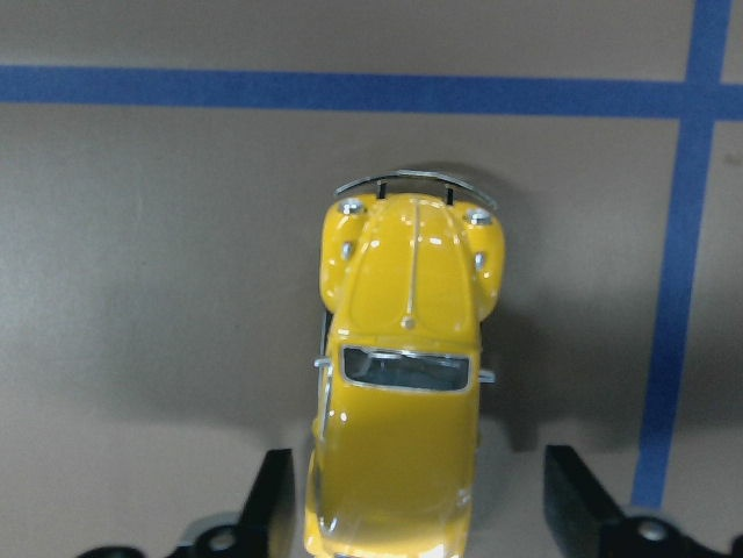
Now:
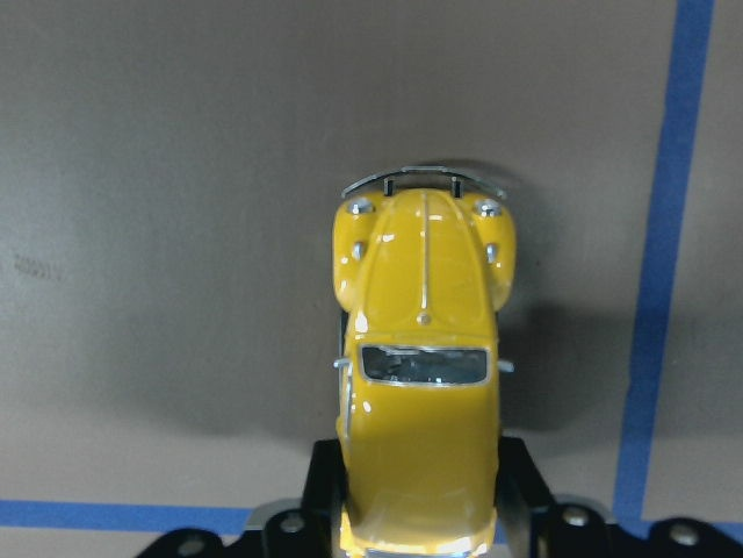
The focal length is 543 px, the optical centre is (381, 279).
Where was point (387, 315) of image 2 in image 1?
moved
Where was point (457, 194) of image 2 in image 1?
moved
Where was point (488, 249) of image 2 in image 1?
moved
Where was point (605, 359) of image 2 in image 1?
out of view
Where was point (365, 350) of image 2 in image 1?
moved
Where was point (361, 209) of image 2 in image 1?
moved
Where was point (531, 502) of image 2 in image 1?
on the gripper
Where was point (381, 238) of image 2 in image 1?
moved
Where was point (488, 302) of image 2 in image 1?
moved
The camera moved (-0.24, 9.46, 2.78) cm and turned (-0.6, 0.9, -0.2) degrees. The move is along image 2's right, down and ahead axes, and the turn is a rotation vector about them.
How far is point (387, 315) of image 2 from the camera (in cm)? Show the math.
Same point in image 1: it moved, so can't triangulate
Depth by eye ≈ 13.2 cm
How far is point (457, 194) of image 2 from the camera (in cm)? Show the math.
Same point in image 1: it moved, so can't triangulate
Depth by eye ≈ 15.2 cm
